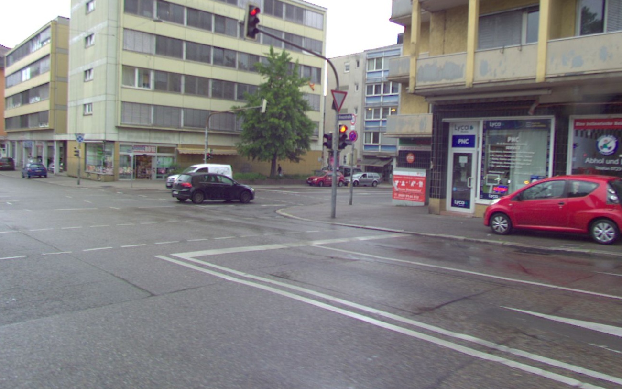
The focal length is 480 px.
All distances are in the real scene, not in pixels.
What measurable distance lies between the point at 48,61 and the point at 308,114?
29.1m

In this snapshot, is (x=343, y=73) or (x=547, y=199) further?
(x=343, y=73)

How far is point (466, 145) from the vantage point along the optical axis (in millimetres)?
16331

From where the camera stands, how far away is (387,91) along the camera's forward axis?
54.3 metres

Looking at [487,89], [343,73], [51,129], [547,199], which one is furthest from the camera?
[343,73]

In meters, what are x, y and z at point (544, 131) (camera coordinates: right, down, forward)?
(7.01, -1.84, 14.18)

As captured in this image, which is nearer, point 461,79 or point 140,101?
point 461,79

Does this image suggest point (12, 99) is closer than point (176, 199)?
No

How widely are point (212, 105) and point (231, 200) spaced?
23.7m

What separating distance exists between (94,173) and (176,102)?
30.3 ft

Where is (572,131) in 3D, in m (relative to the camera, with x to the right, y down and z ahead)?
(7.47, -1.73, 13.45)

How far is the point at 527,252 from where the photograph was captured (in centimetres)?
1025

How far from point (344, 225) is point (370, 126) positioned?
42311 millimetres

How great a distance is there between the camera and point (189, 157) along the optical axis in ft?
146

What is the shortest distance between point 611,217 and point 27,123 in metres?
66.3

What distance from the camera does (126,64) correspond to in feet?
129

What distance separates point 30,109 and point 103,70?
25.3 m

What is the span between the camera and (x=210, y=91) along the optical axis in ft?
147

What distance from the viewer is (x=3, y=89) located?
7931 cm

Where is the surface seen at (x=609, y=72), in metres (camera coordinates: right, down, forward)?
(7.25, -2.87, 11.36)

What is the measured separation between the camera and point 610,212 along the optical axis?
10.1 metres

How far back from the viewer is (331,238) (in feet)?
37.4

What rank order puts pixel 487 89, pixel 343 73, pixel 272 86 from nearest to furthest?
1. pixel 487 89
2. pixel 272 86
3. pixel 343 73
